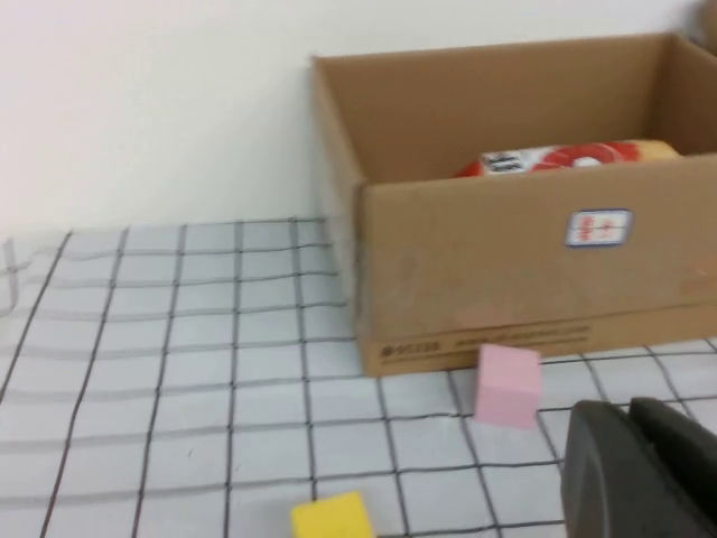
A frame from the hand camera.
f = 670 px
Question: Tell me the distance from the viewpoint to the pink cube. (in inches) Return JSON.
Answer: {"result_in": 16.0}

